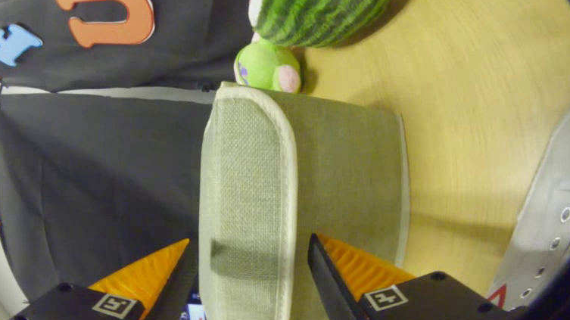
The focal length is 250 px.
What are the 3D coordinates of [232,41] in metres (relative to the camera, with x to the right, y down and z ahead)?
(-0.142, -0.397, 0.635)

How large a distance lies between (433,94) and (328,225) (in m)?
0.16

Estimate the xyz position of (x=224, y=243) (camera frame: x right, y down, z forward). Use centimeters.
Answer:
(-3.5, 5.9, 13.9)

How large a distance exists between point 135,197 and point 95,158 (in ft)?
0.84

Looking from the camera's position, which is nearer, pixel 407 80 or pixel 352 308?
pixel 352 308

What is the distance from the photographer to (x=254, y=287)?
5.34 inches

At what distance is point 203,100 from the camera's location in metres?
0.93

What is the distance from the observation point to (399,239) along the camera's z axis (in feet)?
0.70

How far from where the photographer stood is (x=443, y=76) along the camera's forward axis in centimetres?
17.7

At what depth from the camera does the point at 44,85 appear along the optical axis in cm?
72.2

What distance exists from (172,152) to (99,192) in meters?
0.38

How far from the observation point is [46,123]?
0.71 meters

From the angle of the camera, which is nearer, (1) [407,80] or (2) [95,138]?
(1) [407,80]

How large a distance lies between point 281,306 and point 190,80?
0.93 metres

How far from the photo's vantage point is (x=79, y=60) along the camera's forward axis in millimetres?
624

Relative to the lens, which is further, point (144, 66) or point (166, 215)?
point (166, 215)

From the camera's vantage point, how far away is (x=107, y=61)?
2.189 feet
